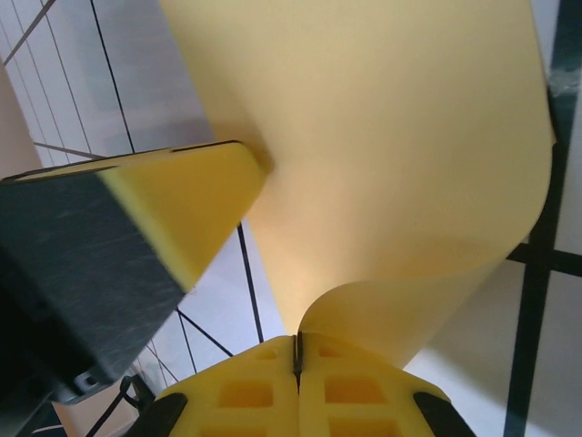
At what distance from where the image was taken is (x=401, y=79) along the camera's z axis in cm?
7.1

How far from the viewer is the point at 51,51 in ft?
0.870

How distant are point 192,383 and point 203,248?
34 millimetres

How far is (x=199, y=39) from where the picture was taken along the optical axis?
118 millimetres

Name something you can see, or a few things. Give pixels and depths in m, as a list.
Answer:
- paper [382, 137]: 0.078 m

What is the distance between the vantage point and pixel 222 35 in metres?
0.108

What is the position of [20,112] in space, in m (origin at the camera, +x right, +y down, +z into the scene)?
(-0.373, -0.152, 0.491)

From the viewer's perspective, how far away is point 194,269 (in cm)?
8.9

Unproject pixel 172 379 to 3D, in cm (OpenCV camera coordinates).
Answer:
(-11.2, 14.8, 33.7)

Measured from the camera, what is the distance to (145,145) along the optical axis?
18.6cm

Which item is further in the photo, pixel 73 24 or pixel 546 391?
pixel 73 24

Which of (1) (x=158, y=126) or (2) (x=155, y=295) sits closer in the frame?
(2) (x=155, y=295)

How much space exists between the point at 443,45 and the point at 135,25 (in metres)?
0.137

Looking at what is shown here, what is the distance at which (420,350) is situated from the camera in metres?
0.092

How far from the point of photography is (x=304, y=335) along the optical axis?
3.46 inches

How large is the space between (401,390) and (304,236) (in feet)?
0.186

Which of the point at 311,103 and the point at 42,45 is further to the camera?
the point at 42,45

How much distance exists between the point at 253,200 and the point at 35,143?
0.537 meters
